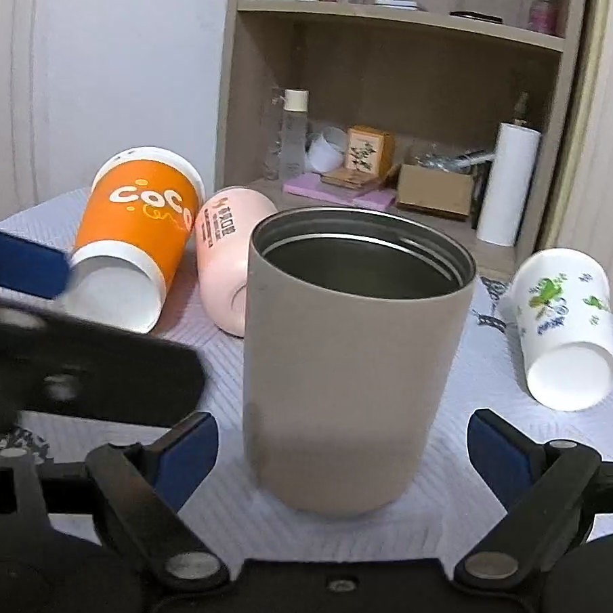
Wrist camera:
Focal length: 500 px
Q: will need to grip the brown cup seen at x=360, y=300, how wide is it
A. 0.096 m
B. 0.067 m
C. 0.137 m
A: B
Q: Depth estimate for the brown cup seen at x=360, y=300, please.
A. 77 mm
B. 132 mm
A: B
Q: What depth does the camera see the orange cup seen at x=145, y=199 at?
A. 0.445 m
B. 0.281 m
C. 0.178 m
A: B
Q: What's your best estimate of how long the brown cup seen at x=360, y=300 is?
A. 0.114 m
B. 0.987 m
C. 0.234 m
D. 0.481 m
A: A
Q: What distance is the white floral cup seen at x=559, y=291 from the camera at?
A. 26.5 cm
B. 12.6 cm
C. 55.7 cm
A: A
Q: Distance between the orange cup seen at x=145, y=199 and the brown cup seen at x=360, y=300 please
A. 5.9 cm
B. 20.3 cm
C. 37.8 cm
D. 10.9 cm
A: B
